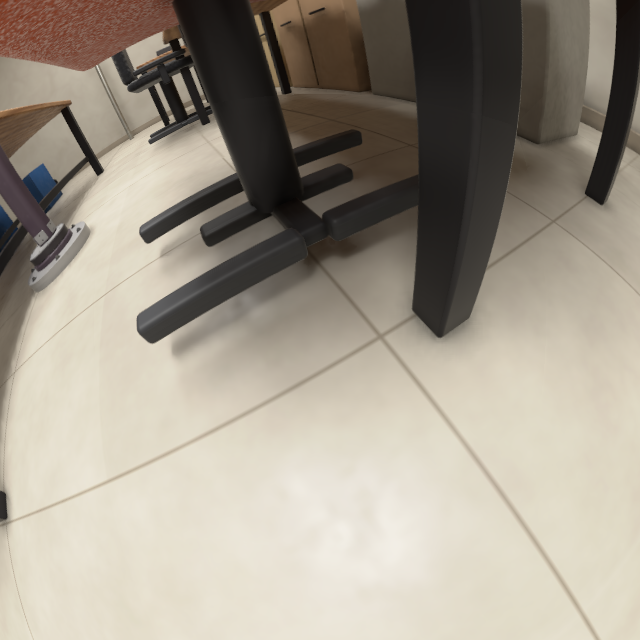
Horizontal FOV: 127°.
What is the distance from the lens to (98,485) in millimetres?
291

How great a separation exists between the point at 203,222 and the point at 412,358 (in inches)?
22.27

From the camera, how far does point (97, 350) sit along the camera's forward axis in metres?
0.454

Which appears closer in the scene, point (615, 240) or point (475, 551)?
point (475, 551)

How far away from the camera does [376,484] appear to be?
25.5 cm

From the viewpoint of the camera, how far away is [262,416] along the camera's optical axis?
1.062 feet

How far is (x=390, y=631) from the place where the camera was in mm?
154

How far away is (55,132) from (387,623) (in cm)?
557.9

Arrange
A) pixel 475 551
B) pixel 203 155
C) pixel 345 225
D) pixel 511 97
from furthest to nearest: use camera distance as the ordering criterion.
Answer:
pixel 203 155, pixel 345 225, pixel 475 551, pixel 511 97

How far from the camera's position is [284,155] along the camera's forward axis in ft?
1.267

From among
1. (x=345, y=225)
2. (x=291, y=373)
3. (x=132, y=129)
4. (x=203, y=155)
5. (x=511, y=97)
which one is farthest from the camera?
(x=132, y=129)

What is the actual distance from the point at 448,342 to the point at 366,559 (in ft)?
0.867

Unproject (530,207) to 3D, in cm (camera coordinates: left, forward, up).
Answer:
(-43.5, 45.2, 23.3)

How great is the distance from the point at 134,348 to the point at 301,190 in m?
0.401

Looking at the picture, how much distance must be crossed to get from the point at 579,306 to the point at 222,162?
3.534ft

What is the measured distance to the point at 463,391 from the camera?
0.957 ft

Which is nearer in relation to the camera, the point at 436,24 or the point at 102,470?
the point at 436,24

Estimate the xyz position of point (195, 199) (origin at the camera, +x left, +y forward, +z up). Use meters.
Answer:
(0.259, 0.524, 0.250)

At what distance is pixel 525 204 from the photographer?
46.0 centimetres

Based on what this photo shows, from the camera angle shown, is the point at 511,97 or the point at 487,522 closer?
the point at 511,97

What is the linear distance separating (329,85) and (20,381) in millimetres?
2127

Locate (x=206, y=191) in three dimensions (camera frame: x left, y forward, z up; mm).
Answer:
(237, 529, 269)

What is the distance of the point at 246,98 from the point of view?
0.294m
